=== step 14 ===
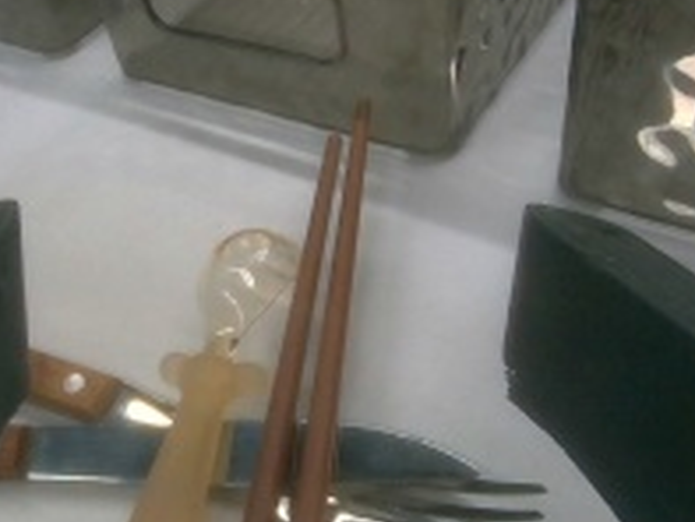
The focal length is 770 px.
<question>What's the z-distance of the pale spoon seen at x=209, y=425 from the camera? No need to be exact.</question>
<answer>187 millimeters</answer>
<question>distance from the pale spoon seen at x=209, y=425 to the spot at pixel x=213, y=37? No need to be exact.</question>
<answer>144 millimeters</answer>
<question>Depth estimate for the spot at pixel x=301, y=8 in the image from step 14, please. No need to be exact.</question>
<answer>257 millimeters</answer>
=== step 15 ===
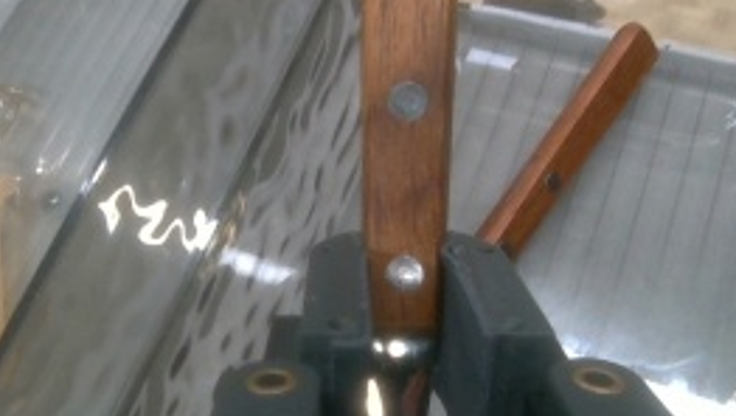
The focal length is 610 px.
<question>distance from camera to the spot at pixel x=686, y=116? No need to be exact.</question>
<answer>207 millimeters</answer>
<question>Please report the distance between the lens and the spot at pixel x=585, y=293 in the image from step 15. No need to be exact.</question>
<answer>188 millimeters</answer>
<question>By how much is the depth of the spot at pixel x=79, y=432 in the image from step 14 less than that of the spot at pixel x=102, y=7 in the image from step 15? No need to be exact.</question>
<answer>78 millimeters</answer>
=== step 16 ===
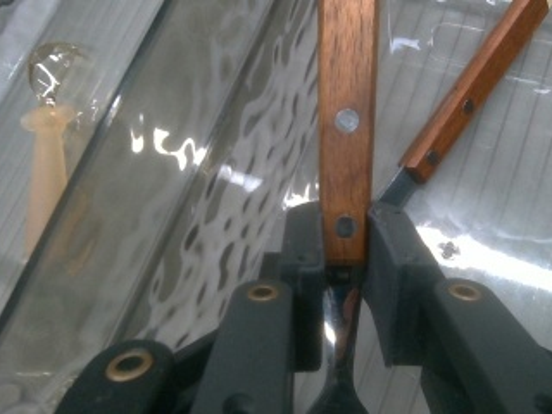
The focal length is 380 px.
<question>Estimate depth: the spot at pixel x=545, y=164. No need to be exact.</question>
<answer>147 millimeters</answer>
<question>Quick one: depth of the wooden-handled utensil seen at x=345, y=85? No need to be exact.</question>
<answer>79 millimeters</answer>
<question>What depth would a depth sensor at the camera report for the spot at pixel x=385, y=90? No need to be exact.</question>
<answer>174 millimeters</answer>
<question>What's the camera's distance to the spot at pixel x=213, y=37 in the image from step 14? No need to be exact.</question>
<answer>266 millimeters</answer>
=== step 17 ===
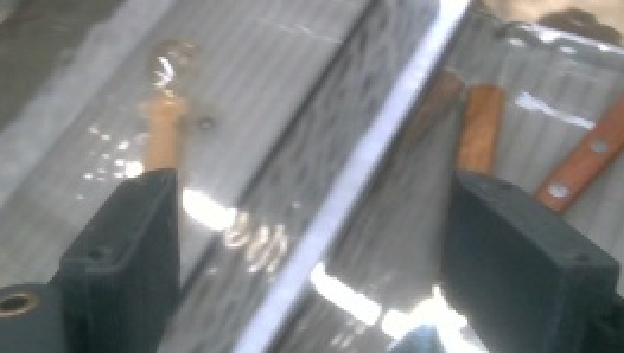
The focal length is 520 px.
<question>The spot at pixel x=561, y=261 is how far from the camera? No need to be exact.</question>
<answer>72 millimeters</answer>
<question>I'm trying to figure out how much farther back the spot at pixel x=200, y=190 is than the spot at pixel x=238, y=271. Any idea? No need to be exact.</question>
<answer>71 millimeters</answer>
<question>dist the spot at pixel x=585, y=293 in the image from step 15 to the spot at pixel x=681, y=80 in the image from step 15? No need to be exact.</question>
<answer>84 millimeters</answer>
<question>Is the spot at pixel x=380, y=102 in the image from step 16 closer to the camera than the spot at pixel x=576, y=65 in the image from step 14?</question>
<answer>yes</answer>
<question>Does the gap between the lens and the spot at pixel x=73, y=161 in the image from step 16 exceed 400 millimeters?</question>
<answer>no</answer>
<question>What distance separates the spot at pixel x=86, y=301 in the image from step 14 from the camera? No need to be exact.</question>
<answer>232 millimeters</answer>
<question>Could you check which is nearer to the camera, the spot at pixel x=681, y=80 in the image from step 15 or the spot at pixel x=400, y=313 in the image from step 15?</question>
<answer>the spot at pixel x=400, y=313 in the image from step 15</answer>
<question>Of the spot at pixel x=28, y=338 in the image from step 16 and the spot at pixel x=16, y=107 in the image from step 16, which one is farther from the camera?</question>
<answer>the spot at pixel x=16, y=107 in the image from step 16</answer>
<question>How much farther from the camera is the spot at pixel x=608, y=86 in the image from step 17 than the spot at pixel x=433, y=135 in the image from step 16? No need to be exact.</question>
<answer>107 millimeters</answer>
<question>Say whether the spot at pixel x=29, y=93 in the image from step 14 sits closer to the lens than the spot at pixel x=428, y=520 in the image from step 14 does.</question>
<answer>no</answer>
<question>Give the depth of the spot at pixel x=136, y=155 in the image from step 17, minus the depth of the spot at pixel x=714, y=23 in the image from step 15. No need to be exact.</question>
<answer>63 millimeters</answer>
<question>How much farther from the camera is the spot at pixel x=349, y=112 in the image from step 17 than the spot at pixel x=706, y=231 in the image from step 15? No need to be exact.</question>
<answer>30 millimeters</answer>
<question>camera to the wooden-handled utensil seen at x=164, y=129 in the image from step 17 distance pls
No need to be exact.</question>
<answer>253 millimeters</answer>
